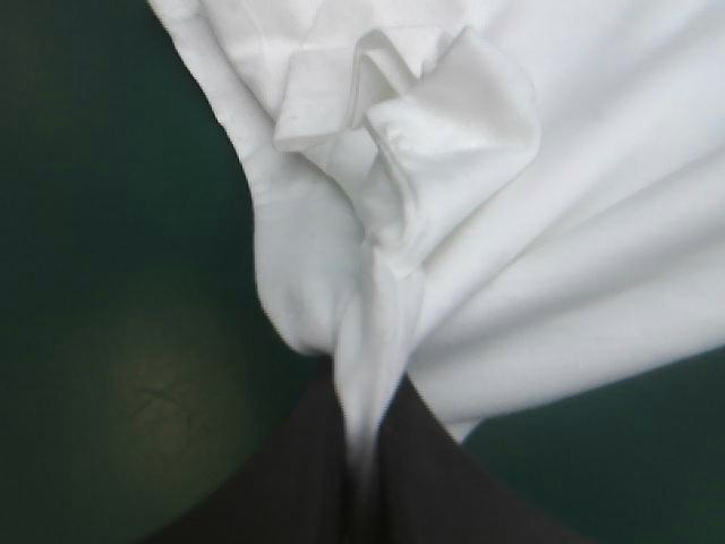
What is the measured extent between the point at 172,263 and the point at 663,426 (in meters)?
0.23

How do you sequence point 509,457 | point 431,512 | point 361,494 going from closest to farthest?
point 431,512
point 361,494
point 509,457

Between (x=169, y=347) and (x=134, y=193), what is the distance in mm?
73

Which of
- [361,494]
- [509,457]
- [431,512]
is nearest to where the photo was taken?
[431,512]

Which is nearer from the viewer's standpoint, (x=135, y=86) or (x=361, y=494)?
(x=361, y=494)

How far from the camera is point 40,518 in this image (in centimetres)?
25.9

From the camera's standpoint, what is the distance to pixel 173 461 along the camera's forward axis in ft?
0.85

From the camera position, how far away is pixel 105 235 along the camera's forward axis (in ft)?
0.86

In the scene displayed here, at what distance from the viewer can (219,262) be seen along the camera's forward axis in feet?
0.85

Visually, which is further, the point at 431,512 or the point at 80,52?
the point at 80,52

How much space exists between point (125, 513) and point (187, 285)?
10.7 centimetres

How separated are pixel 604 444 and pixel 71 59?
30.0 centimetres

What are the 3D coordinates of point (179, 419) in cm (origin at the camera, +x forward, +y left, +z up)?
(25.9, 8.2, -8.1)

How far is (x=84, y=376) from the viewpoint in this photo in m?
0.26

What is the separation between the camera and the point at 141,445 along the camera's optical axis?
0.850ft

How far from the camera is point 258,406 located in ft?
0.85

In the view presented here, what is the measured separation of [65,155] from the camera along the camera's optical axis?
0.26 m

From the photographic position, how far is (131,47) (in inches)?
10.32

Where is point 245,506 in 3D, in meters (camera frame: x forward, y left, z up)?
(0.065, 0.013, -0.030)

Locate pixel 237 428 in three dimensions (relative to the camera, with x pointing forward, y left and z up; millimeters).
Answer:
(258, 55, -85)

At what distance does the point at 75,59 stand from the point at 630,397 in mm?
297

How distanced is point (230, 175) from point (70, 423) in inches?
5.35

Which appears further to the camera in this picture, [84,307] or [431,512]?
[84,307]
